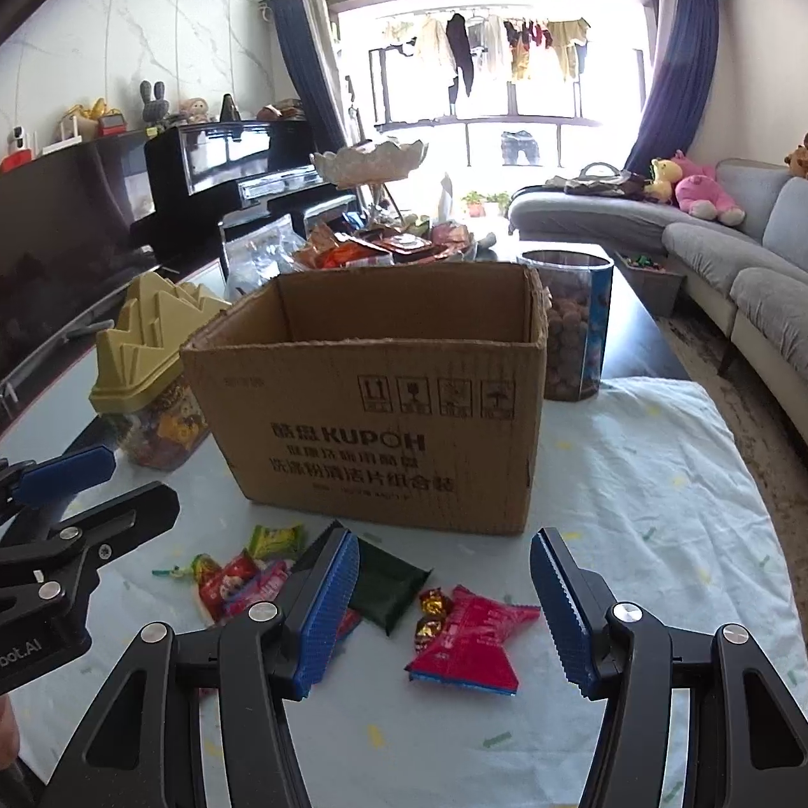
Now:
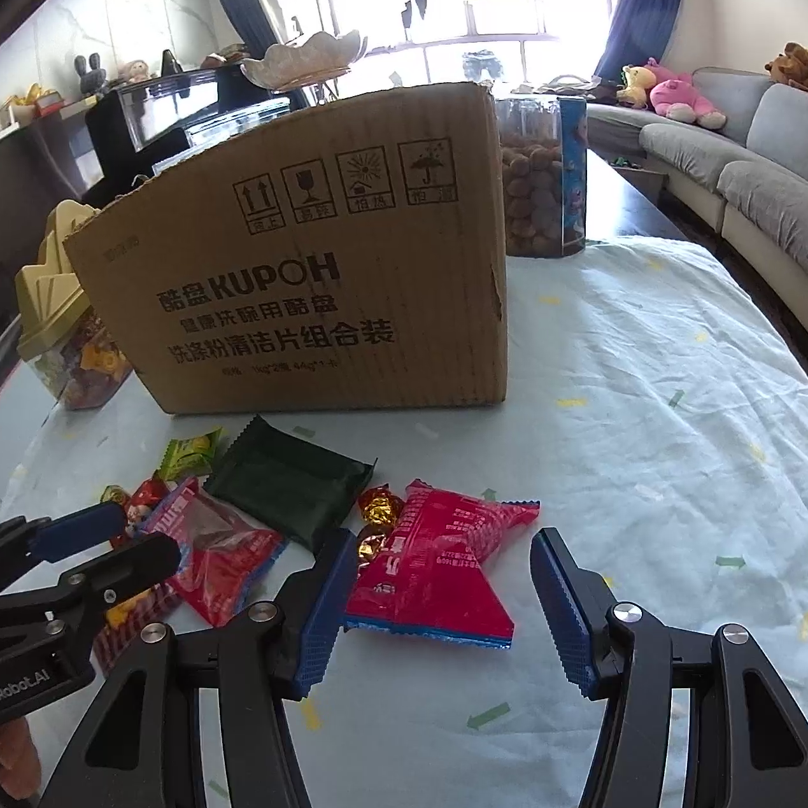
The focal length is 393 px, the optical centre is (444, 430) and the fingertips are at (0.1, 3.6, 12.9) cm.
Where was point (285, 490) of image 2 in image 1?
[363, 583]
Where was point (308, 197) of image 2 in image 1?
[412, 399]
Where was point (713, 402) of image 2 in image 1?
[676, 537]
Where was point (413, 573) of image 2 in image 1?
[461, 647]
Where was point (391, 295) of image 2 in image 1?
[458, 466]
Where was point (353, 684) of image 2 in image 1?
[408, 716]
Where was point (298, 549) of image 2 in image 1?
[371, 624]
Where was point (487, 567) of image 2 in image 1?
[505, 646]
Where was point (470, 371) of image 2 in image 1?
[503, 515]
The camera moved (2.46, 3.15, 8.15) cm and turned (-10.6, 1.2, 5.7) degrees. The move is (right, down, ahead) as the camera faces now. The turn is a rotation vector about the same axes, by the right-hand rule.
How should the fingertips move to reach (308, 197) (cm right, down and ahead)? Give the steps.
Match in image 1: (412, 399)
Lens distortion: too large to triangulate
Estimated depth ~ 11.6 cm
Right of the camera ~ -4.8 cm
Down from the camera ~ -8.3 cm
Offset = (right, down, depth) - fingertips = (-4.8, -8.3, 11.6) - (0.1, 3.6, 12.9) = (-4.9, -11.9, -1.3) cm
If I closed now, would that point be between the fingertips? no
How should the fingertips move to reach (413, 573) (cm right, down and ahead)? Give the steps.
Match in image 1: (461, 647)
Lens distortion: too large to triangulate
Estimated depth ~ 12.0 cm
Right of the camera ~ -1.0 cm
Down from the camera ~ 4.6 cm
Offset = (right, down, depth) - fingertips = (-1.0, 4.6, 12.0) - (0.1, 3.6, 12.9) = (-1.1, 1.0, -0.9) cm
If I closed now, would that point be between the fingertips? yes
